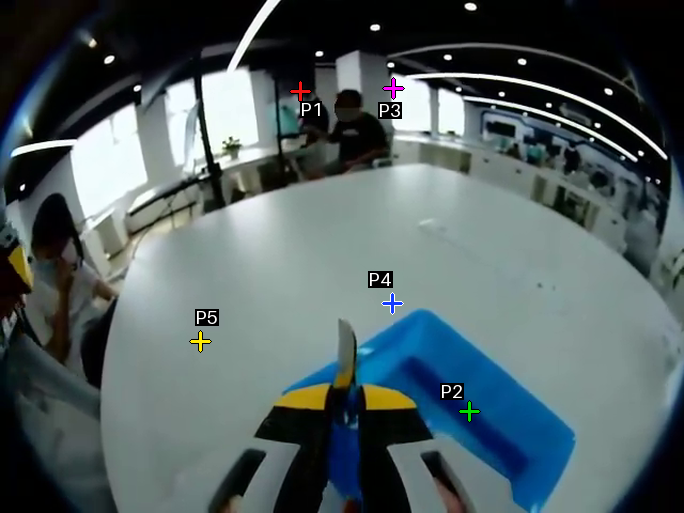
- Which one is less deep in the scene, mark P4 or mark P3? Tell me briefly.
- Mark P4 sits closer.
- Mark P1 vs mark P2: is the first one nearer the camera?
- Nope.
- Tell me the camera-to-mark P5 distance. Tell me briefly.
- Mark P5 sits about 8.1 in away.
